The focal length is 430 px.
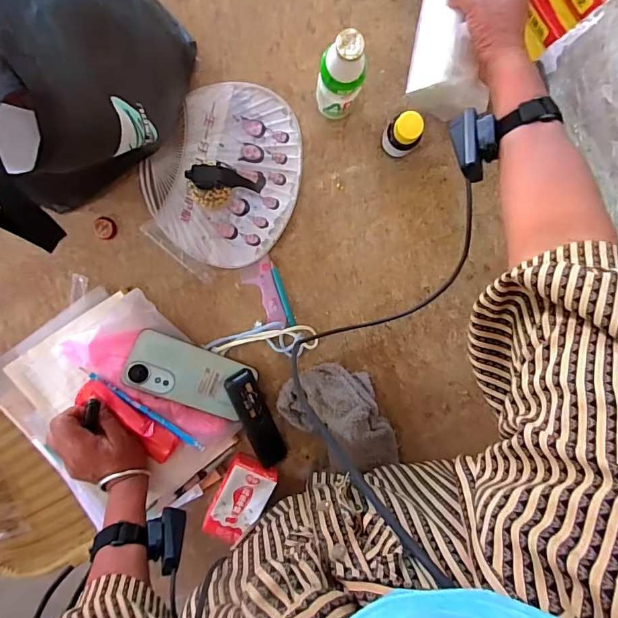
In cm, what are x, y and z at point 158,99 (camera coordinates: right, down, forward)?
(-14.5, -20.1, 42.3)

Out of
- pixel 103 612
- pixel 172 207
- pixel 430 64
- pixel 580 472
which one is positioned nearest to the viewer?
pixel 580 472

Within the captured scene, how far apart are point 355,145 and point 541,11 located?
809 mm

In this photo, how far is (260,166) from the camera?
568mm

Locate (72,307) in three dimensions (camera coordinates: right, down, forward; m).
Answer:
(-0.311, -0.001, 0.571)

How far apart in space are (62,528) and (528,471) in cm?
105.8

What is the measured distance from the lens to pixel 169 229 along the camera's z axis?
1.866 ft

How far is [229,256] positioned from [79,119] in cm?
29.3

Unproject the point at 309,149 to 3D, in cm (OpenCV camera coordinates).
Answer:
(0.1, -20.7, 57.1)

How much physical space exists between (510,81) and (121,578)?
633mm

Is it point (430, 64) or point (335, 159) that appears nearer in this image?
point (430, 64)

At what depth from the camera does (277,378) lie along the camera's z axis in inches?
23.43

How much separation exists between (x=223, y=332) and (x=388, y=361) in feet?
0.764

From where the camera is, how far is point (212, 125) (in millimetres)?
562

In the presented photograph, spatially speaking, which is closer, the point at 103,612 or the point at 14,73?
the point at 14,73

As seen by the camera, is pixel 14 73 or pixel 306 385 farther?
pixel 306 385

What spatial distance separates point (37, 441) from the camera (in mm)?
559

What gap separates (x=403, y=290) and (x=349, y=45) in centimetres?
30.1

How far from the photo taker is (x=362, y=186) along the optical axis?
578mm

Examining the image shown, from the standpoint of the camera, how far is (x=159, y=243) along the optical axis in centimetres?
57.3

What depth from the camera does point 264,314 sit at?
22.93 inches

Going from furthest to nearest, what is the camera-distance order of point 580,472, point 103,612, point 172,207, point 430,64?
1. point 172,207
2. point 430,64
3. point 103,612
4. point 580,472

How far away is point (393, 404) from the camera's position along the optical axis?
613 millimetres
